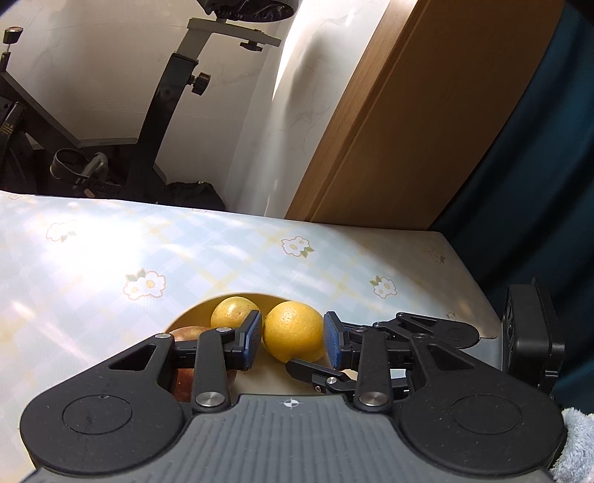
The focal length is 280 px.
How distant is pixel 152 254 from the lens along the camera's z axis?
27.8 cm

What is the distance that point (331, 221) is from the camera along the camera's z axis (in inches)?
18.26

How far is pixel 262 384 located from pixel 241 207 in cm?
68.0

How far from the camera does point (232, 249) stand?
328 millimetres

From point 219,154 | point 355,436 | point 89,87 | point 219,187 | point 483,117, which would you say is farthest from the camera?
point 219,187

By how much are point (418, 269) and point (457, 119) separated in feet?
0.86

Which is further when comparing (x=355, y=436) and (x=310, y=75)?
(x=310, y=75)

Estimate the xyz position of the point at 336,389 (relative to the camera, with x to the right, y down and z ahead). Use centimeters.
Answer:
(3.0, 9.5, 17.3)

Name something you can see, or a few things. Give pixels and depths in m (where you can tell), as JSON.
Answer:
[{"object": "large orange", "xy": [293, 329], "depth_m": 0.223}, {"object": "apple", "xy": [189, 333]}]

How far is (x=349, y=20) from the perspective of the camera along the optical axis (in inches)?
13.24

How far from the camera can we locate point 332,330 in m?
0.13

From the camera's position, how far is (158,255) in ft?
0.92

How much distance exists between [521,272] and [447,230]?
209 millimetres

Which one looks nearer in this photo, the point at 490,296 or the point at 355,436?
the point at 355,436

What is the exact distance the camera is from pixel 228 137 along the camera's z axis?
0.90 meters

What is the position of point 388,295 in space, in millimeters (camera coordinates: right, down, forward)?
(135, 61, 370)

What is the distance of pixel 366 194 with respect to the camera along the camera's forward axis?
43.7cm

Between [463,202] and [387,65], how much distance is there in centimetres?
37.8
